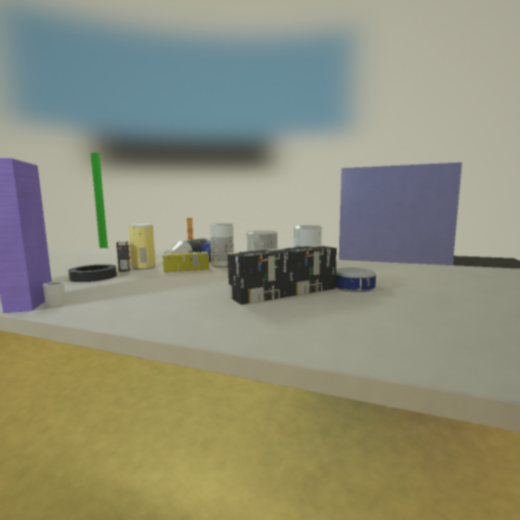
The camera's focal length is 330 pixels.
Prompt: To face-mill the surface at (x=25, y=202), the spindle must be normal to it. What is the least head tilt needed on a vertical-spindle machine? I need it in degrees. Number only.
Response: 90

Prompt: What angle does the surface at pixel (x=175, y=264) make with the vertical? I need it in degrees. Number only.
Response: 0

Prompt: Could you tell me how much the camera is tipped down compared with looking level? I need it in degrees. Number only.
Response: 10

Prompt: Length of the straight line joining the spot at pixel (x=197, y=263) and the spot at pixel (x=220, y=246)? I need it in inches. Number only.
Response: 3.1

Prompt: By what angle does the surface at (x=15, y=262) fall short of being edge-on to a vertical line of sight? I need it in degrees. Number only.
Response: 0

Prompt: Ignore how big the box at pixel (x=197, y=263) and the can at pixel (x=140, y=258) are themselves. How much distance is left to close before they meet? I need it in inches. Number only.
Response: 2.2

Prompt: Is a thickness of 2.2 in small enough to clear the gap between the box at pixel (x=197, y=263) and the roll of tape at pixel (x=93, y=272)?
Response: Yes

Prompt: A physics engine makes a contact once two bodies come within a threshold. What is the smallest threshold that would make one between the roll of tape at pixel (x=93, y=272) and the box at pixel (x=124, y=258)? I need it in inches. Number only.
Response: 0.7

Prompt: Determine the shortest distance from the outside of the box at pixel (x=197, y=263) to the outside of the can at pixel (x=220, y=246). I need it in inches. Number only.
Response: 0.7

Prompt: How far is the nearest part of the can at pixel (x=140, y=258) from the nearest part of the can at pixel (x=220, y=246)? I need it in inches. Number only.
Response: 6.2

